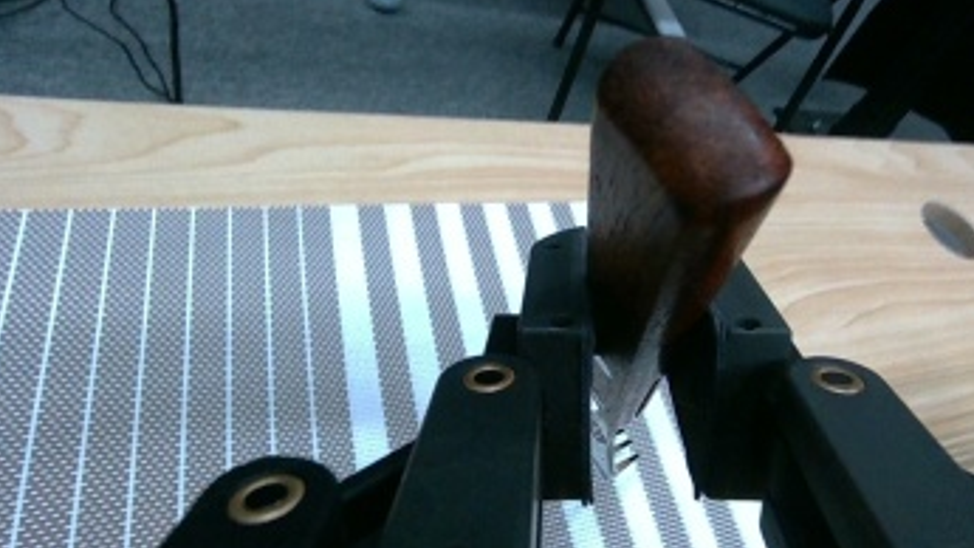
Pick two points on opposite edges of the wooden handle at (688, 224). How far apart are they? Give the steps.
Physical size ≈ 3.2 cm
Edges: (688, 46), (688, 323)
Size in pixels = 323 - 46 = 277 px
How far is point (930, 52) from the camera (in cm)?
128.5
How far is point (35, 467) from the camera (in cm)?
17.3
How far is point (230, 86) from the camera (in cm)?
102.9
